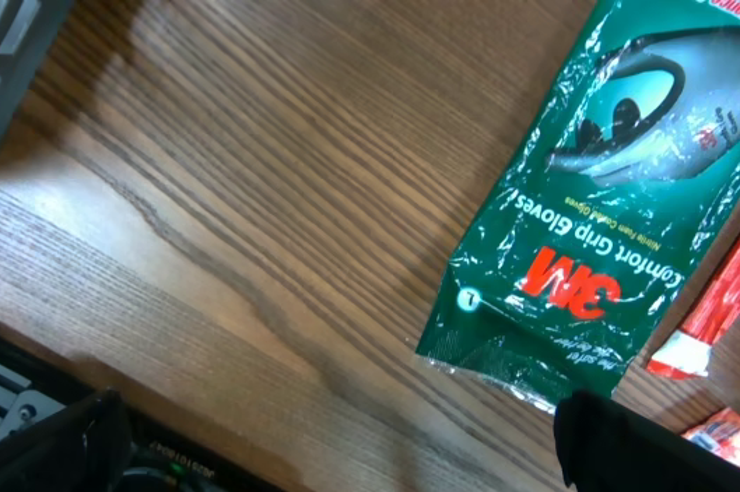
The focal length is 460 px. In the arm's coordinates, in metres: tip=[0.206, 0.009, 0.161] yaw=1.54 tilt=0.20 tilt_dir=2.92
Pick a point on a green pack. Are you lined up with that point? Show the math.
Green pack: at (663, 119)
Spot straight below the gripper: (336, 232)
Error right in the picture ~ 0.171 m
Error up in the picture ~ 0.066 m
Picture right, in the arm's axes = (cos(yaw), sin(yaw)) = (cos(1.54), sin(1.54)) = (0.031, 1.000)
Picture up, in the arm's axes = (-sin(yaw), cos(yaw)) = (-1.000, 0.031)
Move = error right * picture right + error up * picture up = 0.171 * (0.031, 1.000) + 0.066 * (-1.000, 0.031) = (-0.061, 0.173) m
Target = tip + move = (0.206, 0.009) + (-0.061, 0.173) = (0.145, 0.182) m
Length of the move = sqrt((-0.061)**2 + 0.173**2) = 0.183 m
Lined up (within 0.02 m)? 0.183 >= 0.02, so no
